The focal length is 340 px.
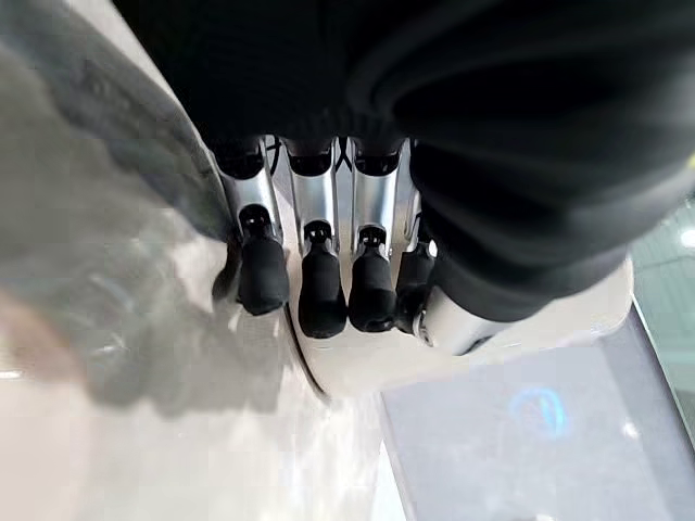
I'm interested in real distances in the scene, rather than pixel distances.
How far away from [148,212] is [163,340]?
0.03 metres

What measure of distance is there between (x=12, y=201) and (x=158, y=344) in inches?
1.16

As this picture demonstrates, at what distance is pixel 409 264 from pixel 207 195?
76mm

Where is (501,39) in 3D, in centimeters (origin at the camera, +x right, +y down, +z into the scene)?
(1.7, -2.8, 4.0)

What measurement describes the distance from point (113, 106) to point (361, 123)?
0.166 feet

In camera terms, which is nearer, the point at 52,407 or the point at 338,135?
the point at 52,407

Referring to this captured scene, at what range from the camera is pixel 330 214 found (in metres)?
0.14

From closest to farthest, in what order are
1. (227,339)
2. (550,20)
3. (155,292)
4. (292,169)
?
(550,20)
(155,292)
(227,339)
(292,169)

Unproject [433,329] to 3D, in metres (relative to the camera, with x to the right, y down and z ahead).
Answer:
(0.024, 0.015, 0.103)

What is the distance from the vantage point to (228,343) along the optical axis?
0.283 feet

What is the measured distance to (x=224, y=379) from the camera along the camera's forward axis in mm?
81

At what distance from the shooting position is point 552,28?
36mm

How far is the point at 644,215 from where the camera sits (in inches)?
1.92

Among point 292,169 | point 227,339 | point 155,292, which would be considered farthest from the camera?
point 292,169

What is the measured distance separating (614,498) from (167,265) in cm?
51.2

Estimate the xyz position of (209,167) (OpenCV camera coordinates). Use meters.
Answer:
(-0.045, -0.035, 0.103)

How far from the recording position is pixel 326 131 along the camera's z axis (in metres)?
0.07

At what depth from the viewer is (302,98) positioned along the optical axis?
62 millimetres

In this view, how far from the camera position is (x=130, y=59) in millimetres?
78

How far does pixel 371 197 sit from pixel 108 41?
80mm

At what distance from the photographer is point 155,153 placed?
0.08 metres

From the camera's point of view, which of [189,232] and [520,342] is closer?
[189,232]

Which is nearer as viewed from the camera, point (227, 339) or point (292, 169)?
point (227, 339)
